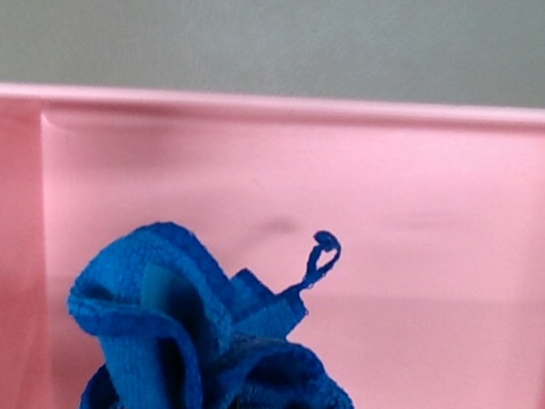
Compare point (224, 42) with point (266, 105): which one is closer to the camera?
Point (266, 105)
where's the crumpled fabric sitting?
in the pink bin
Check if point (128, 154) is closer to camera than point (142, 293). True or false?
False
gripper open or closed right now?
Can't tell, no gripper fingers are visible in the photo.
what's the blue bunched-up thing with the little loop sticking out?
It looks like a crumpled cloth with a hanging loop.
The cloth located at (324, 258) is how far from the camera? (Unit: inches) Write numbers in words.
Twelve inches
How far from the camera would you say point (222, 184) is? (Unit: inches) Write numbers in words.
Eleven inches
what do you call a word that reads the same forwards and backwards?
It's called a palindrome.
